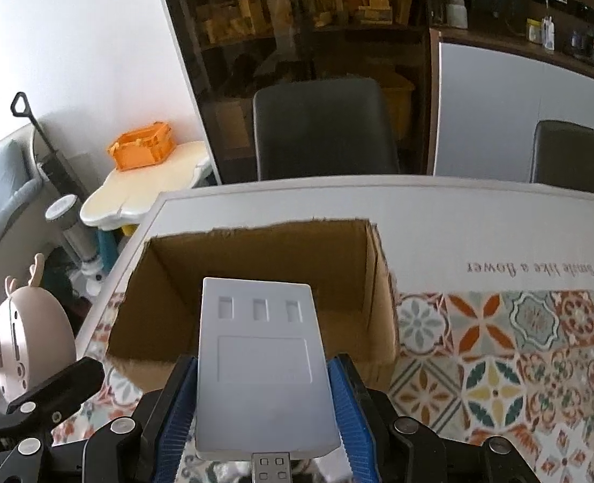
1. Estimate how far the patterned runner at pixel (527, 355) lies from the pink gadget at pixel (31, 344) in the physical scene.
47.2cm
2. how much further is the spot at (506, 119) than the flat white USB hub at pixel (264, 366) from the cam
77.2cm
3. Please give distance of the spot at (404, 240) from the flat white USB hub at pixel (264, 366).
42.8cm
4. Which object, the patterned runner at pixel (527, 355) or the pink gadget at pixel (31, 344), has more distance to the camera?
the patterned runner
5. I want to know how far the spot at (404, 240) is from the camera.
49.7cm
